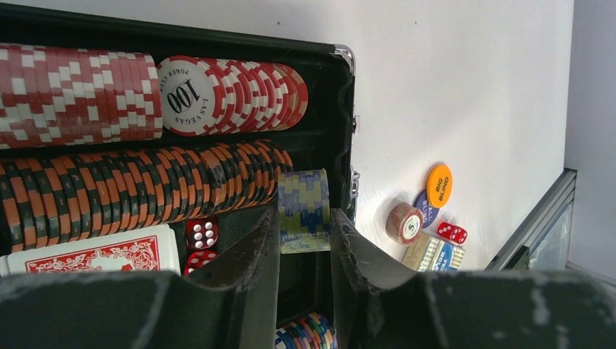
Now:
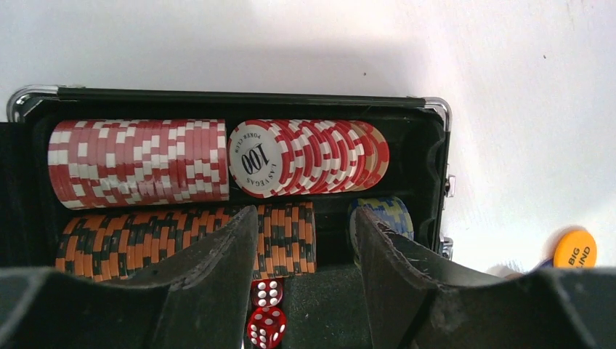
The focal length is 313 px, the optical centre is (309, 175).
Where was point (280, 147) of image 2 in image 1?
[211, 82]
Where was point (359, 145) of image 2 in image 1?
[283, 84]
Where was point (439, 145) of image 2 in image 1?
[348, 86]
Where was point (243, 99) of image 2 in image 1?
[170, 32]
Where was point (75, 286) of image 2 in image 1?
on the gripper
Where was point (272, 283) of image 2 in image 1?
[207, 225]
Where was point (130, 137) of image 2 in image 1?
[41, 62]
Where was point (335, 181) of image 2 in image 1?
[263, 118]
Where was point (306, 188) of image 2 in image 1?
[237, 126]
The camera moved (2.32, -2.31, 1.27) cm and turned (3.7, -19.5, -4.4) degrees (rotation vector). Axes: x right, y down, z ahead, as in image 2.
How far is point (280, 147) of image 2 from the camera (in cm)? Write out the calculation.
Match in image 1: (211, 82)
Lens distortion: small
Without the rotation = (211, 82) rotated by (-3.7, 19.5, 4.4) degrees = (327, 104)
Disparity in x = 327 - 280 = 47 px
Pixels from centre = 327 - 309 = 18 px
Depth = (focal length · move right - pixels from centre · move ahead) / disparity = (313 · 2.32 - 18 · 1.27) / 47 = (726.16 - 22.86) / 47 = 703.3 / 47 = 15.0 cm
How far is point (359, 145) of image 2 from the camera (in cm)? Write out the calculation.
Match in image 1: (283, 84)
Lens distortion: small
Without the rotation = (283, 84) rotated by (-3.7, 19.5, 4.4) degrees = (397, 105)
Disparity in y = 105 - 145 = -40 px
Pixels from centre = 105 - 175 = -70 px
Depth = (focal length · move down - pixels from centre · move ahead) / disparity = (313 · (-2.31) - (-70) · 1.27) / (-40) = (-723.03 - (-88.9)) / (-40) = -634.13 / (-40) = 15.9 cm
